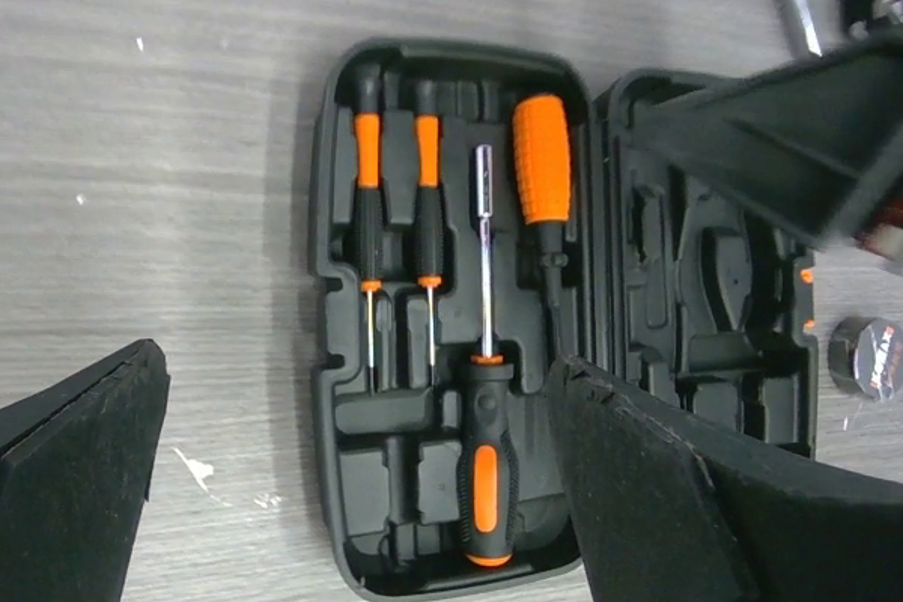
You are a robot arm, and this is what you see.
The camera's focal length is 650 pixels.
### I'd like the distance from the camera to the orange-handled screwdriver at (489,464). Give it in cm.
The depth is 30.1 centimetres.

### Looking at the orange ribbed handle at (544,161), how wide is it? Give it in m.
0.026 metres, roughly.

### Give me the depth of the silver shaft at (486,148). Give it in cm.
It's 31.0 centimetres away.

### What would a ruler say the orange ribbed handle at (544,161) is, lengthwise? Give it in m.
Around 0.060 metres, longest side.

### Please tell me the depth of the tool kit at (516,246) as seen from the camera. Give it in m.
Its depth is about 0.318 metres.

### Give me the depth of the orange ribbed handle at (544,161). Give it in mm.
Depth: 313 millimetres.

